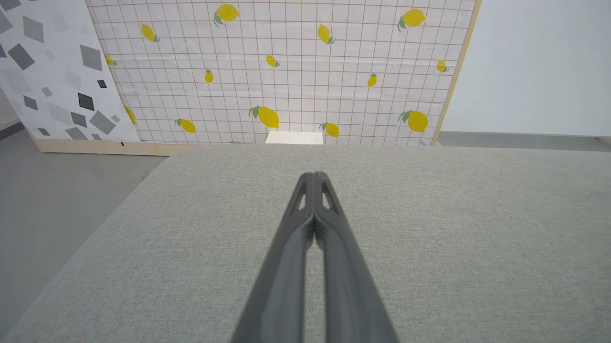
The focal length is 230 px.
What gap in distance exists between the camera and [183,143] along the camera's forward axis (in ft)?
3.141

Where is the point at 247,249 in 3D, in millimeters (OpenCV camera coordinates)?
(-56, 87, 234)

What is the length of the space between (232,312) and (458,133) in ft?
3.920

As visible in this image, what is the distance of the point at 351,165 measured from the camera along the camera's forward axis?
0.362 m

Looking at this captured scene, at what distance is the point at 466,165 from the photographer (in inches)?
14.34

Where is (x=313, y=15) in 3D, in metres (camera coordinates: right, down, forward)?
(0.030, -0.444, 0.695)

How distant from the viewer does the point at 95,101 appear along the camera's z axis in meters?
0.868

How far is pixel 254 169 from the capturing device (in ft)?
1.157

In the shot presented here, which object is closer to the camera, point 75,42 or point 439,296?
point 439,296

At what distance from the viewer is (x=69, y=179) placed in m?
0.881

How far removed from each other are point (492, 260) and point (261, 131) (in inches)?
31.87

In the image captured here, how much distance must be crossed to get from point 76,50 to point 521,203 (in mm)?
1236

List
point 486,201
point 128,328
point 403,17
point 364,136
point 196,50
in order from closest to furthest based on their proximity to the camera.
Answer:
point 128,328 → point 486,201 → point 403,17 → point 196,50 → point 364,136

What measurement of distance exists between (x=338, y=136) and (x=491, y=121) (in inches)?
28.38

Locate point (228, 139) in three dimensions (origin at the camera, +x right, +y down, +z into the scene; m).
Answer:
(-0.294, -0.094, 0.925)

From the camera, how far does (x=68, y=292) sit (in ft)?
0.681

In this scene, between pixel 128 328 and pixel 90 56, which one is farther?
pixel 90 56

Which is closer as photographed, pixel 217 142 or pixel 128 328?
pixel 128 328

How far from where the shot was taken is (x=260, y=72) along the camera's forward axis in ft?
2.602

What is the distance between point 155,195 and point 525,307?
41.7cm

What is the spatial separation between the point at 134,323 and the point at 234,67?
763 mm

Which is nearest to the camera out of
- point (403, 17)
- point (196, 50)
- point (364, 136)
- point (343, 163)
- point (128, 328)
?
point (128, 328)

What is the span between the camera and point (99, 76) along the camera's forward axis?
0.813 metres
